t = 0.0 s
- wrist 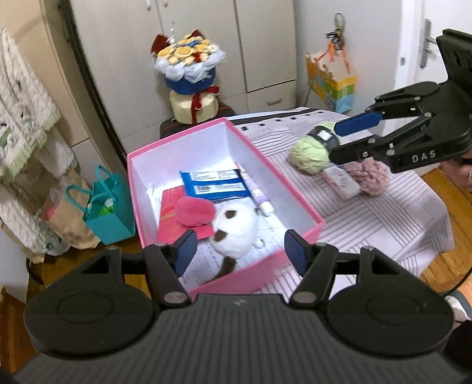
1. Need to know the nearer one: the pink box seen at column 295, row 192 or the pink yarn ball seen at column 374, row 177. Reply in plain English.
Between the pink box seen at column 295, row 192 and the pink yarn ball seen at column 374, row 177, the lens is nearest to the pink box.
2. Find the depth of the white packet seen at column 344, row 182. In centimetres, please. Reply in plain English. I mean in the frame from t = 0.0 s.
The distance from the camera to the white packet seen at column 344, row 182 is 39.7 centimetres.
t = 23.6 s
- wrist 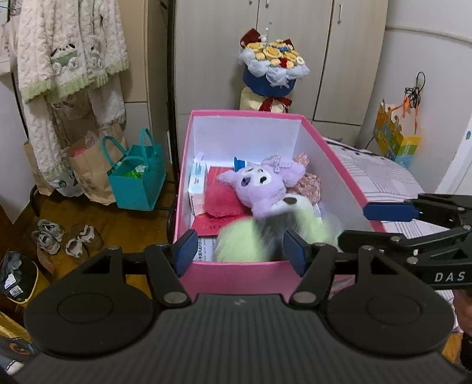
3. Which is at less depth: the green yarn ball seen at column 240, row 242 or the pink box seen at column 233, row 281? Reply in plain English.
Between the green yarn ball seen at column 240, row 242 and the pink box seen at column 233, row 281, the one more in the foreground is the pink box.
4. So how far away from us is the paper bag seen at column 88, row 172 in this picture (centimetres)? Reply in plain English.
The paper bag seen at column 88, row 172 sits 83.4 centimetres from the camera.
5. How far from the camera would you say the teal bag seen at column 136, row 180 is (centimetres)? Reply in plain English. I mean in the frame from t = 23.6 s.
The depth of the teal bag seen at column 136, row 180 is 82.4 centimetres.
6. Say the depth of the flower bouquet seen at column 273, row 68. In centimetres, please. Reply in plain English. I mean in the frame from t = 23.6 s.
From the look of it, the flower bouquet seen at column 273, row 68 is 65.9 centimetres from the camera.
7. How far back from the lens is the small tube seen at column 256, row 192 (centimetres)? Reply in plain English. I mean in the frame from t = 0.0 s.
In camera coordinates, the small tube seen at column 256, row 192 has a depth of 39.0 centimetres.
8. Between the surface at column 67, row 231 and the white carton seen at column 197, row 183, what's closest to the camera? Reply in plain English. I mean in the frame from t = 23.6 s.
Comparing how far the surface at column 67, row 231 and the white carton seen at column 197, row 183 are from the camera, the nearer is the white carton seen at column 197, row 183.
